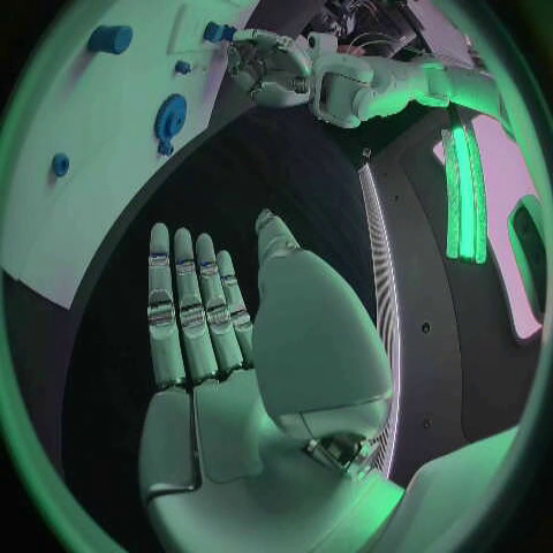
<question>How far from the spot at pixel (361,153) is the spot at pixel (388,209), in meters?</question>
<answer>1.142</answer>
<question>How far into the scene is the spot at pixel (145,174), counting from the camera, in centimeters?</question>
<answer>17.0</answer>
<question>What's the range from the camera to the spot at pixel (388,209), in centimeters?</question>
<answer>185.4</answer>
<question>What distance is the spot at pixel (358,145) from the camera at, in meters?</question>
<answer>2.187</answer>
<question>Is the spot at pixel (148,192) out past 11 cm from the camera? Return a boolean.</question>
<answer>True</answer>
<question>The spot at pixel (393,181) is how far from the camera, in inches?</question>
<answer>70.9</answer>
